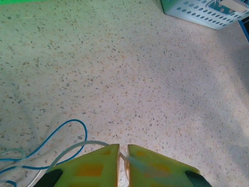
- How much is the distance from the point at 157,96 to the point at 33,82 (m)? Answer in JSON.
- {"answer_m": 0.162}
- Of the point at 68,150 and the point at 116,30, which is a longer way from the camera? Answer in JSON.
- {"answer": "point at 116,30"}
- What is the depth separation between the point at 33,82 and the point at 157,96, the farther of the two (m)? Answer in JSON.
- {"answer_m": 0.082}
- What's nearer the camera in this picture, the point at 140,65 or the point at 194,178? Answer in JSON.
- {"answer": "point at 194,178"}
- If I'm looking through this camera, how far away is the point at 159,93 (m)? Answer in JSON.
- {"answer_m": 0.248}
- If you measured straight from the point at 159,93 to the point at 140,65 with a ruler, what would you get (m)? Answer in JSON.
- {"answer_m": 0.050}
- If I drew a straight line from the point at 68,150 to the point at 194,178, how long would it be (m)? Answer in JSON.
- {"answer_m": 0.133}
